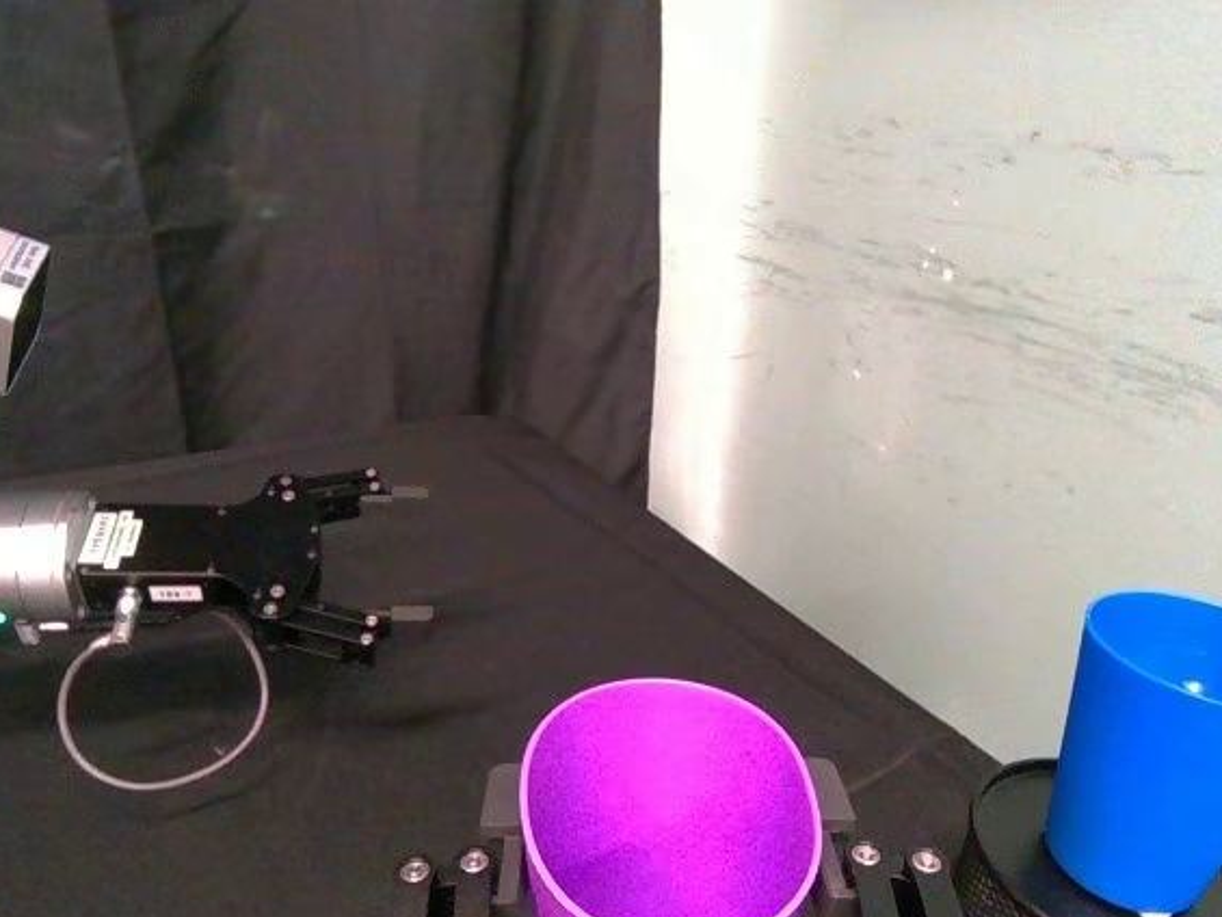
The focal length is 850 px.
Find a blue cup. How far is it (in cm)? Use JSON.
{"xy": [1175, 755], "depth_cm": 22.4}
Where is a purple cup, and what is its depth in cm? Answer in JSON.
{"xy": [671, 820], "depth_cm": 17.1}
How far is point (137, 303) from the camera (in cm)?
70.8
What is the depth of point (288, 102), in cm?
70.7
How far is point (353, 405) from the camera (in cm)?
84.0
